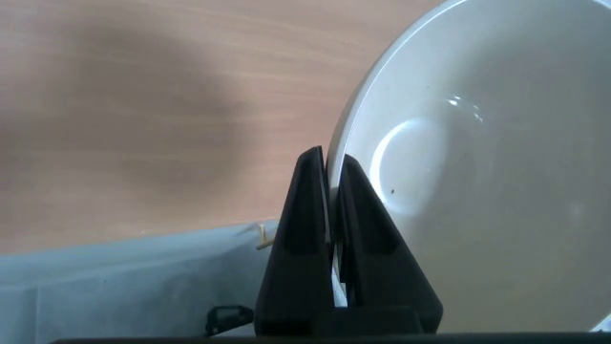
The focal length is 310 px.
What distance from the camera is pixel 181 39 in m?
0.29

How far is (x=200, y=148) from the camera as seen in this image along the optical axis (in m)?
0.26

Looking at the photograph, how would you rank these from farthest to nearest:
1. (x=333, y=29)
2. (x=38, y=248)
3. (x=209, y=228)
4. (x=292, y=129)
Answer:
1. (x=333, y=29)
2. (x=292, y=129)
3. (x=209, y=228)
4. (x=38, y=248)

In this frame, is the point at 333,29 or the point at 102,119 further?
the point at 333,29

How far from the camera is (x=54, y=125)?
0.690 feet

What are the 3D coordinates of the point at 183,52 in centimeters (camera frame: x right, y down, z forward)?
(-10.9, -11.4, 28.4)

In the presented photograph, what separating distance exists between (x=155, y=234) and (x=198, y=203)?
0.04 metres

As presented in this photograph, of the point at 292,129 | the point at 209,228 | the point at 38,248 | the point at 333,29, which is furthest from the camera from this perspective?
the point at 333,29

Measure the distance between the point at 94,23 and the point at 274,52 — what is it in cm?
16.4

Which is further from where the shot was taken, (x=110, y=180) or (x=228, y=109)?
(x=228, y=109)

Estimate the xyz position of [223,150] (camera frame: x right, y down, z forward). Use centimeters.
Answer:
(-6.7, -2.2, 26.4)

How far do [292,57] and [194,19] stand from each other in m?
0.11

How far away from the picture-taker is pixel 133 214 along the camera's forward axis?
0.21 m

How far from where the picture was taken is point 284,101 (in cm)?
31.8

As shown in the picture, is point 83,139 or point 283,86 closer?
point 83,139

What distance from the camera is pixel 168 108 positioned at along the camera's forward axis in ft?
0.84

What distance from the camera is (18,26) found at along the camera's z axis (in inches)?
8.84

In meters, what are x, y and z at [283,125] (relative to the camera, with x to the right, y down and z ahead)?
(-0.020, -0.050, 0.305)

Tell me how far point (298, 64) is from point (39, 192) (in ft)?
0.86

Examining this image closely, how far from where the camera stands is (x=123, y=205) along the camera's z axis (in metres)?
0.21

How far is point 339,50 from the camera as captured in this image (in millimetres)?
396

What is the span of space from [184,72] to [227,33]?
2.89 inches

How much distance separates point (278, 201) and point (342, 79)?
187 mm
